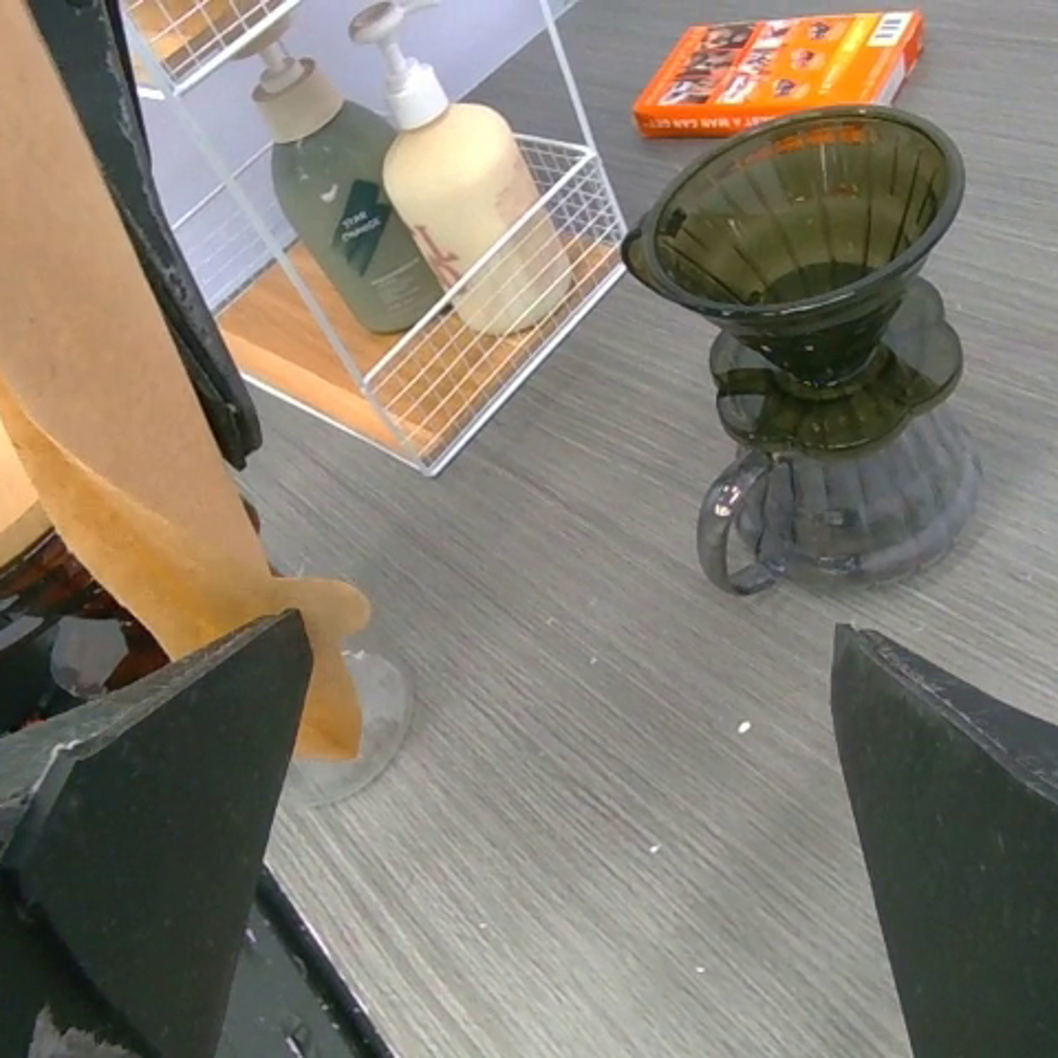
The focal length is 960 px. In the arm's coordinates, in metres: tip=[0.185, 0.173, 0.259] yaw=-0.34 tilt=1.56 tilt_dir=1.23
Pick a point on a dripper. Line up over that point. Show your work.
Dripper: at (796, 221)
Where the gripper would land: (822, 1002)
Offset right in the image ≈ 0.052 m, after correcting for the viewing angle (in raw pixels, the point is left of the landing spot)
Offset up in the image ≈ 0.234 m
Image right, in the arm's axes = (cos(yaw), sin(yaw)) = (cos(-0.34), sin(-0.34)) = (0.943, -0.333)
Image up, in the arm's axes = (-sin(yaw), cos(yaw)) = (0.333, 0.943)
Move = offset right · image right + offset up · image up = 0.052 · (0.943, -0.333) + 0.234 · (0.333, 0.943) = (0.127, 0.203) m
New position = tip + move = (0.185, 0.173) + (0.127, 0.203) = (0.312, 0.376) m
Length of the move = √(0.127² + 0.203²) = 0.239 m
Already lined up (within 0.02 m)? 0.239 ≥ 0.02, so no
